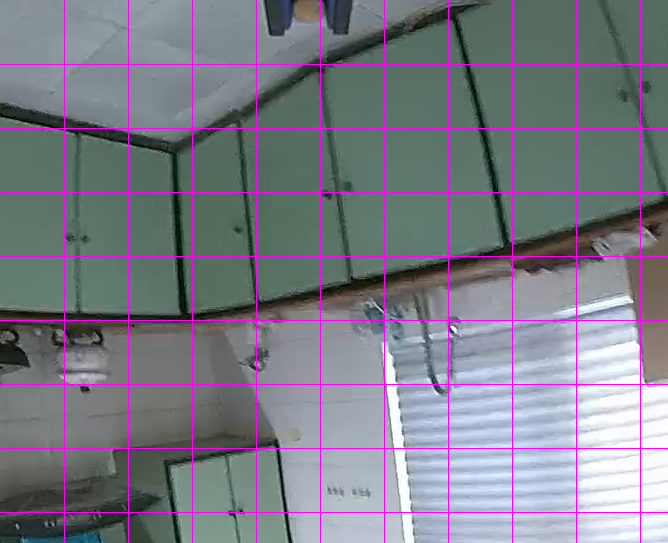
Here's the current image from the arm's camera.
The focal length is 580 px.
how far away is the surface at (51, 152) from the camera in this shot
1.93 m

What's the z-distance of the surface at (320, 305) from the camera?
2.02 m

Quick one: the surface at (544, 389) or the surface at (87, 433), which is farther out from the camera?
The surface at (87, 433)

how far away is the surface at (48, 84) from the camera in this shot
1.70 m

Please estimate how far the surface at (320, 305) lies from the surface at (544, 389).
0.85 m

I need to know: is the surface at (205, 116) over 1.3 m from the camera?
Yep

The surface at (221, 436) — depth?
2.85 m

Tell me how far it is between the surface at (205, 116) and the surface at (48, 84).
0.65 m

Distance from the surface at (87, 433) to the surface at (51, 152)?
1.27 m

